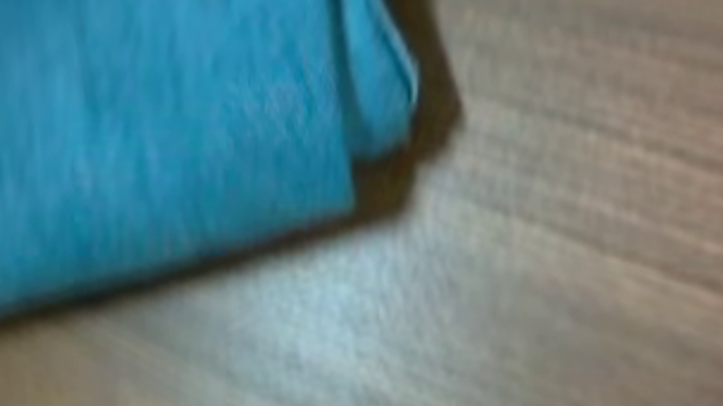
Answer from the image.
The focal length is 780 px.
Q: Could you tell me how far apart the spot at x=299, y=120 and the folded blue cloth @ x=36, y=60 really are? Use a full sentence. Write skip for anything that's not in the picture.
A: As the crow flies, the spot at x=299, y=120 to the folded blue cloth @ x=36, y=60 is 0.085m.
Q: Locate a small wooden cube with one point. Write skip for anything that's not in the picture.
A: skip
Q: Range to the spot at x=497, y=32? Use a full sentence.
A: The image puts the spot at x=497, y=32 at a depth of 0.237m.
